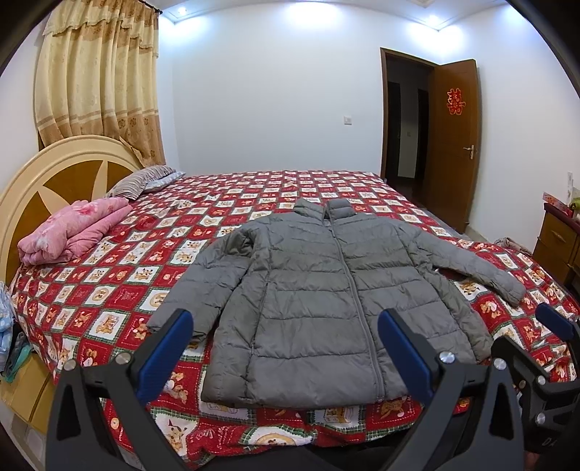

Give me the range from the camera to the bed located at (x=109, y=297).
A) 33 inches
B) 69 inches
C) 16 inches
C
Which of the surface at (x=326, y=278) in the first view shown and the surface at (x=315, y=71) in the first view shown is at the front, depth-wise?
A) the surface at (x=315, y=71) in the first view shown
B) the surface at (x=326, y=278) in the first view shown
B
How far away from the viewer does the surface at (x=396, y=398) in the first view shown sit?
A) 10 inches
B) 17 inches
A
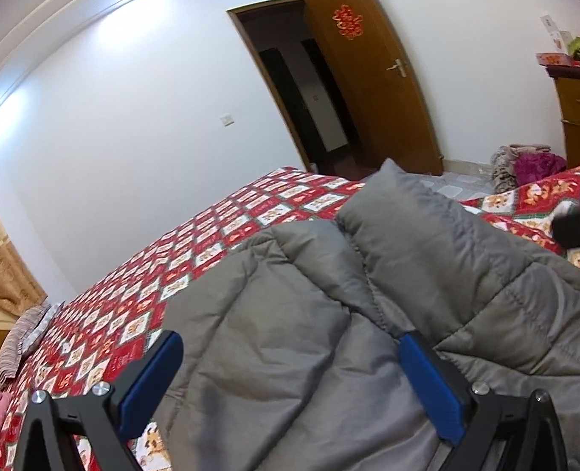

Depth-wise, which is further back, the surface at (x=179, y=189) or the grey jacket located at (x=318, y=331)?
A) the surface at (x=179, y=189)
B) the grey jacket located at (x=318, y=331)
A
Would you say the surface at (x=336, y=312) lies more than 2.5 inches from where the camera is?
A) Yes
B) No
A
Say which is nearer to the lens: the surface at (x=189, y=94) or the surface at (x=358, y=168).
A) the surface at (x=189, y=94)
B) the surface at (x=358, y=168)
A
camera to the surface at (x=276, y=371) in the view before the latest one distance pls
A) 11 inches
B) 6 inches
A
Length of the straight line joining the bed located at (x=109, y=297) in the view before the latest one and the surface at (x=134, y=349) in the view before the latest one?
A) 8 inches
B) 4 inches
A
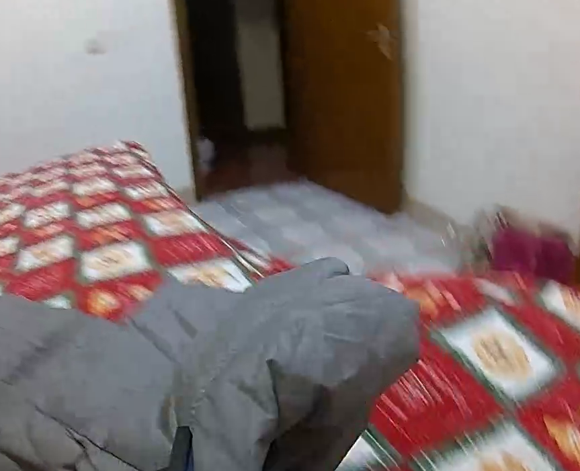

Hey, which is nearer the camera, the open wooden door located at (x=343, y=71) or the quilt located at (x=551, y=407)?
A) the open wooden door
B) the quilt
B
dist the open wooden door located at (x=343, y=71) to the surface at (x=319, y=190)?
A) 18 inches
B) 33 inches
B
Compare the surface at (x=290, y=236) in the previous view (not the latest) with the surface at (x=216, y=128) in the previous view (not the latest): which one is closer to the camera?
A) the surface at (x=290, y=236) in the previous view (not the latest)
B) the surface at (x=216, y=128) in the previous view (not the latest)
A
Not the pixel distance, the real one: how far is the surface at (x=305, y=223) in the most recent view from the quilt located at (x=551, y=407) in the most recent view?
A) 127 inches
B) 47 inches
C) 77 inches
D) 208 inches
C
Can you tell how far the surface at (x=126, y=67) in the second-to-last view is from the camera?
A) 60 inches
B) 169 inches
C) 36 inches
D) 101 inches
A
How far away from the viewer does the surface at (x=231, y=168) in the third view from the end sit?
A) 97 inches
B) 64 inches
A
